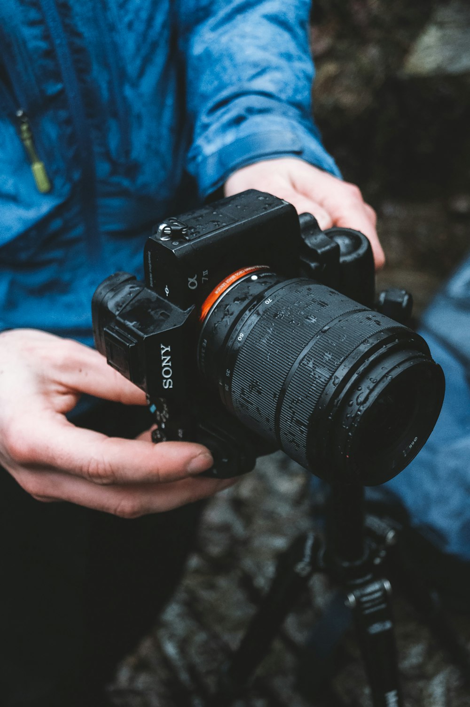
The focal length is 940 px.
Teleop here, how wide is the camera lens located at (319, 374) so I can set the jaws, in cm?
6.8
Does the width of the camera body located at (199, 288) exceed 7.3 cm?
yes
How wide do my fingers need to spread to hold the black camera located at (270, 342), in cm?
11.9
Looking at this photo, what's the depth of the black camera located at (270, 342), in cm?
39.7
